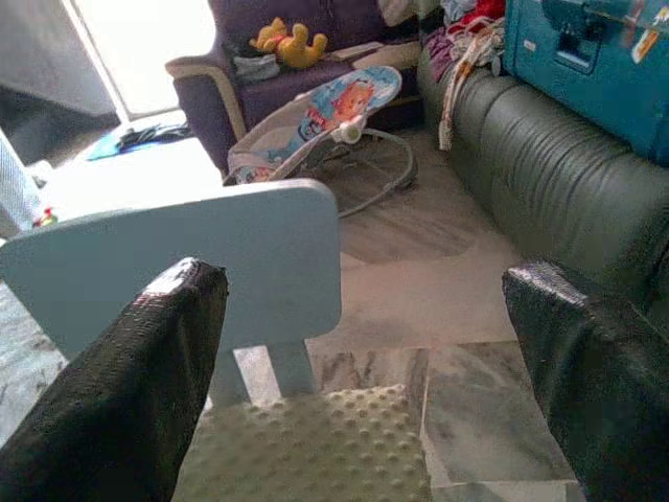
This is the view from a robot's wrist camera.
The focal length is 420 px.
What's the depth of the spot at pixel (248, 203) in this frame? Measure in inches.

16.7 in

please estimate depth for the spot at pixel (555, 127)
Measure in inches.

33.4 in

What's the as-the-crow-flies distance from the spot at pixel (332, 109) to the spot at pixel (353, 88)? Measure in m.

0.107 m

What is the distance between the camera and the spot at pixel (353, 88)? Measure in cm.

157.1 cm

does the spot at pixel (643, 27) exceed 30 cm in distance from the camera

yes

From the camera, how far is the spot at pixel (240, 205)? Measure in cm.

42.6 cm

